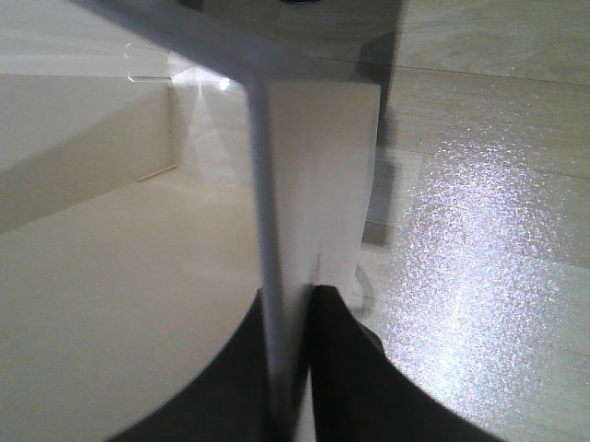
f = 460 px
Range to the point at [233, 186] (centimetres)? Roughly is fine. Answer: 56 centimeters
Range to the point at [375, 349] (centimetres)? Roughly is fine. Answer: 9 centimeters
Range to the point at [179, 95] (centimetres)? Roughly is fine. Answer: 57 centimeters
Range to the point at [181, 35] (centimetres)? Roughly is fine. Answer: 9 centimeters
Range to the point at [85, 205] (centimetres)? Roughly is fine. Answer: 42 centimeters
Range to the point at [236, 18] (centimetres)? Roughly is fine. Answer: 78 centimeters
Tell me the distance from the viewpoint to the point at [476, 115]. Measure in centimetres. Roughly is fine. Answer: 68 centimeters
